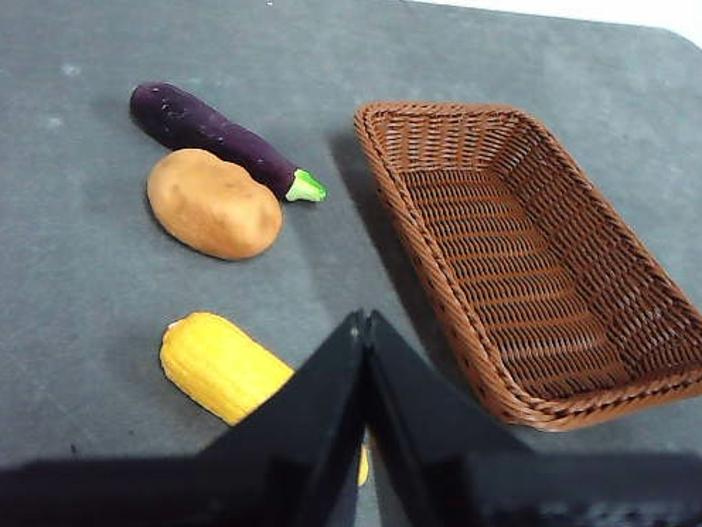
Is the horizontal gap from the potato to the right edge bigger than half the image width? yes
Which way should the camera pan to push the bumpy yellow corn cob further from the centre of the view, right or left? right
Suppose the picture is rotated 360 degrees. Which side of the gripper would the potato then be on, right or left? left
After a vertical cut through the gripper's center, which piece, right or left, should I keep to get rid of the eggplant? right
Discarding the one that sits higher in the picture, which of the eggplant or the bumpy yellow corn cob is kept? the bumpy yellow corn cob
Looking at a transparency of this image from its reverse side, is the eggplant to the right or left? right
